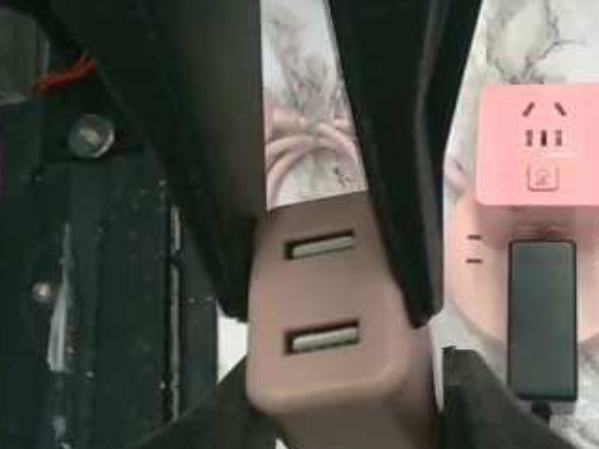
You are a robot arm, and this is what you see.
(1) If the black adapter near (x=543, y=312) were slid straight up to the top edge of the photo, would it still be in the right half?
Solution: Yes
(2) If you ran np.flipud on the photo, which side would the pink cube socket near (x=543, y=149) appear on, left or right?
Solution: Right
